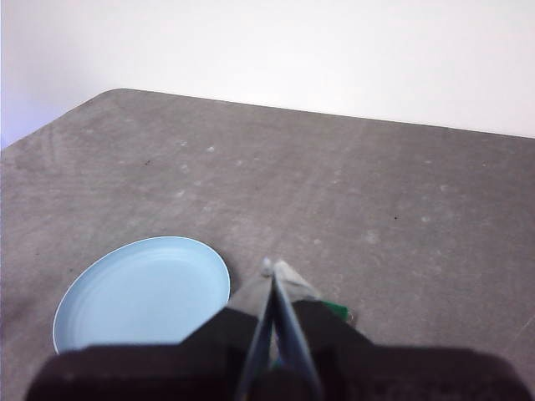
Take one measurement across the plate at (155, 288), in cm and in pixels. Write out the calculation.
True size: about 19.4 cm
Opposite edges: (62, 299), (229, 284)
Size in pixels = sqrt((229 - 62)^2 + (299 - 284)^2) = 168 px
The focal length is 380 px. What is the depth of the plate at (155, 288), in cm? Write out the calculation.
Distance = focal length * true size / size in pixels = 380 * 19.4 / 168 = 43.9 cm
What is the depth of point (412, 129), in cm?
74.1
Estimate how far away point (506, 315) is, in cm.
41.5
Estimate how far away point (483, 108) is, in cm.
69.0
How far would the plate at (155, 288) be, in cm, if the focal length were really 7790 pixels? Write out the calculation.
Distance = focal length * true size / size in pixels = 7790 * 19.4 / 168 = 899.6 cm
